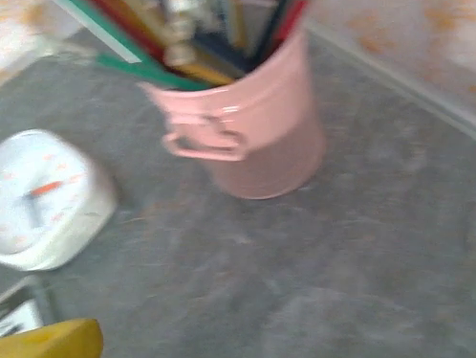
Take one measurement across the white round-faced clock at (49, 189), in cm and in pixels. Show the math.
Real size ≈ 10.2 cm
Opposite edges: (49, 131), (49, 269)
Size in pixels = 269 − 131 = 138 px
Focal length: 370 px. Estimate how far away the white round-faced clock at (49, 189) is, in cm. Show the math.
Depth = focal length × real size ÷ size in pixels = 370 × 10.2 ÷ 138 = 27.3 cm
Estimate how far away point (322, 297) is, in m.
0.23
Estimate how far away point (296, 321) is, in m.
0.23
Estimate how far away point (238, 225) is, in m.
0.27
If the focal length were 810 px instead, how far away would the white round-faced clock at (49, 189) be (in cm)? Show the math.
Depth = focal length × real size ÷ size in pixels = 810 × 10.2 ÷ 138 = 59.9 cm
